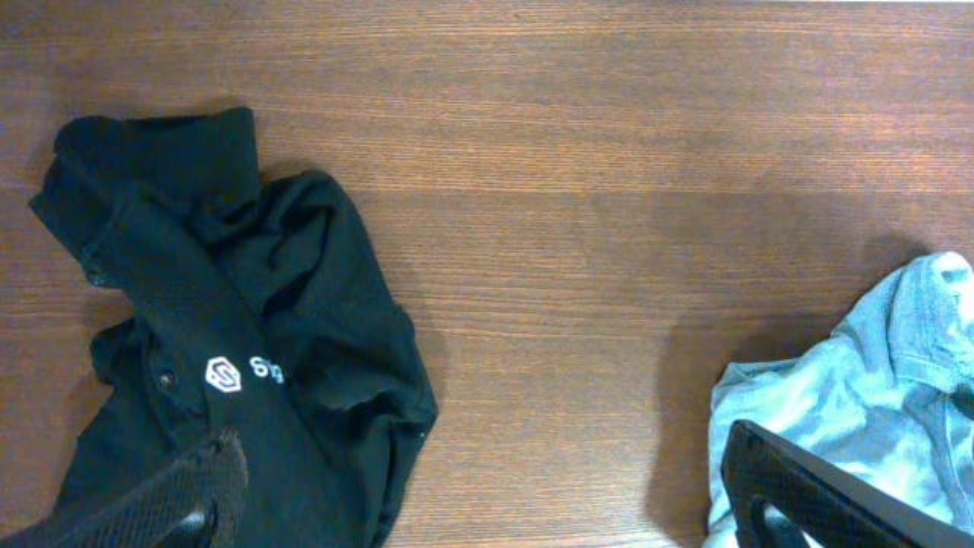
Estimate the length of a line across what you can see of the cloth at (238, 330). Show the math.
Actual span ≈ 20.3 cm
Edge pixels: (92, 343), (406, 317)
Span in pixels = √((406 − 92)² + (343 − 317)²) = 315 px
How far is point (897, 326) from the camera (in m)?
0.322
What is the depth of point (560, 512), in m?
0.340
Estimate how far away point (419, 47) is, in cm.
36.5
